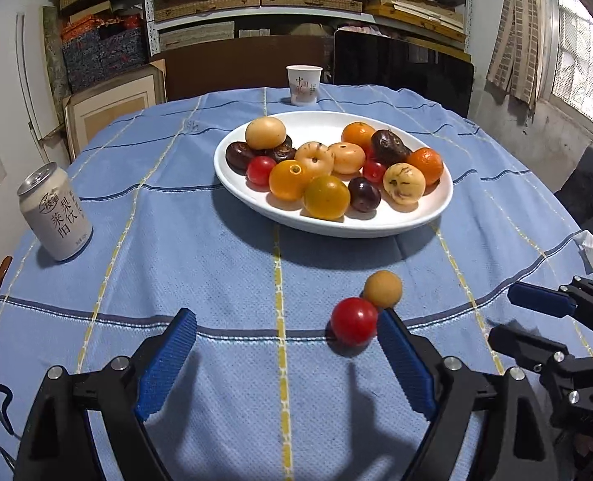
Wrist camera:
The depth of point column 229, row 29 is 92.7 centimetres.
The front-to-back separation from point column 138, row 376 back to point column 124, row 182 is 20.9 centimetres.
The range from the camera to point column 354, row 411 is 12.0 centimetres.
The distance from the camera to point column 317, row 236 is 21.5 centimetres.
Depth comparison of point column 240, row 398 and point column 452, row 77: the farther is point column 452, row 77.
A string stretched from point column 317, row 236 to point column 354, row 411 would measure 14.0 centimetres.
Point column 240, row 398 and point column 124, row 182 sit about 29.5 centimetres from each other.
